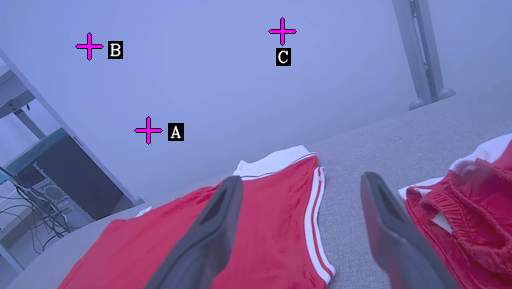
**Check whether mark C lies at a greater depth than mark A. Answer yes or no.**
No.

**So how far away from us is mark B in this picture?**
73.3 centimetres.

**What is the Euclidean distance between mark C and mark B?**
45.9 centimetres.

